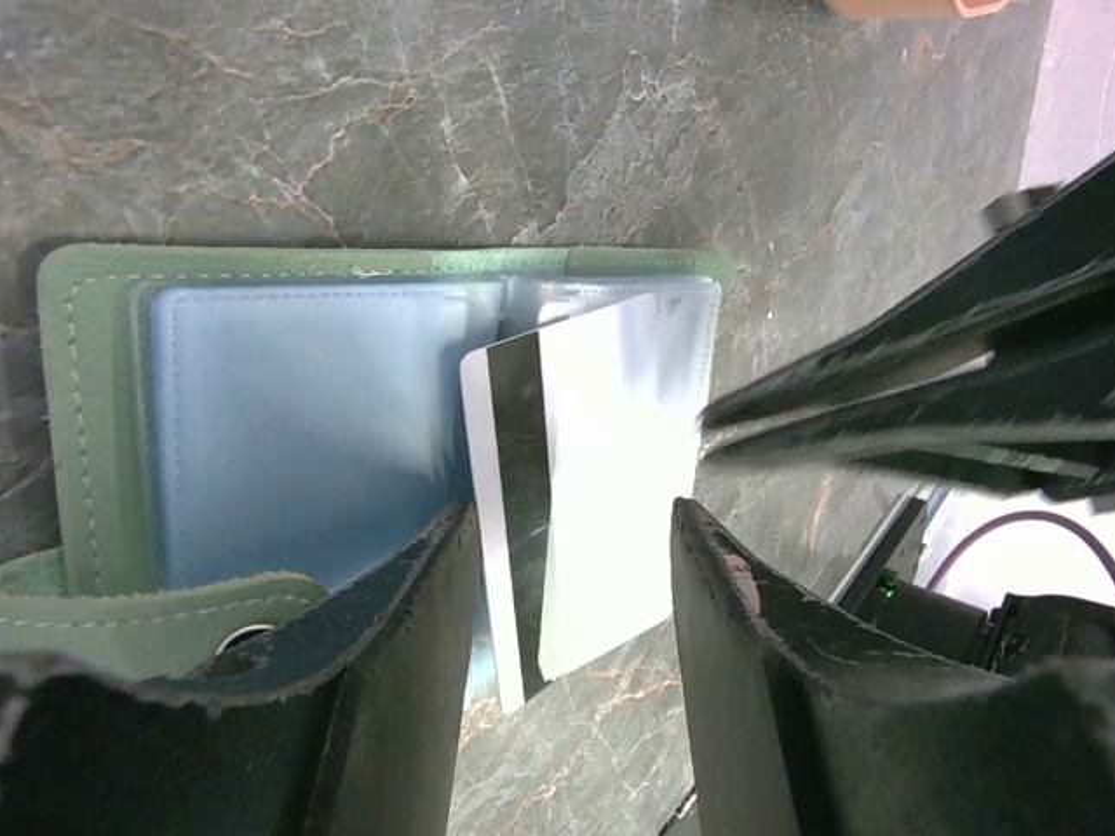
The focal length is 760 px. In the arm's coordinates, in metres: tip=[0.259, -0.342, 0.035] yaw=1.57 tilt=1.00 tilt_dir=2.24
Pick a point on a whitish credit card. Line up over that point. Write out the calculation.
Whitish credit card: at (596, 471)
Going straight down, the gripper lands at: (521, 496)
Gap right in the picture ~ 0.022 m
Gap up in the picture ~ -0.001 m
Picture right, in the arm's axes = (cos(yaw), sin(yaw)) = (cos(1.57), sin(1.57)) = (0.001, 1.000)
Picture up, in the arm's axes = (-sin(yaw), cos(yaw)) = (-1.000, 0.001)
Move = gap right * picture right + gap up * picture up = 0.022 * (0.001, 1.000) + (-0.001) * (-1.000, 0.001) = (0.001, 0.022) m
Target = tip + move = (0.259, -0.342) + (0.001, 0.022) = (0.260, -0.320) m
Length of the move = sqrt(0.001**2 + 0.022**2) = 0.022 m
Lined up before moving (within 0.02 m)? 0.022 >= 0.02, so no
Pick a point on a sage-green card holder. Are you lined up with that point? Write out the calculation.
Sage-green card holder: at (75, 401)
Going straight down, the gripper lands at: (521, 496)
Gap right in the picture ~ -0.072 m
Gap up in the picture ~ 0.037 m
Picture right, in the arm's axes = (cos(yaw), sin(yaw)) = (cos(1.57), sin(1.57)) = (0.001, 1.000)
Picture up, in the arm's axes = (-sin(yaw), cos(yaw)) = (-1.000, 0.001)
Move = gap right * picture right + gap up * picture up = -0.072 * (0.001, 1.000) + 0.037 * (-1.000, 0.001) = (-0.037, -0.072) m
Target = tip + move = (0.259, -0.342) + (-0.037, -0.072) = (0.222, -0.414) m
Length of the move = sqrt((-0.037)**2 + (-0.072)**2) = 0.081 m
Lined up (within 0.02 m)? 0.081 >= 0.02, so no
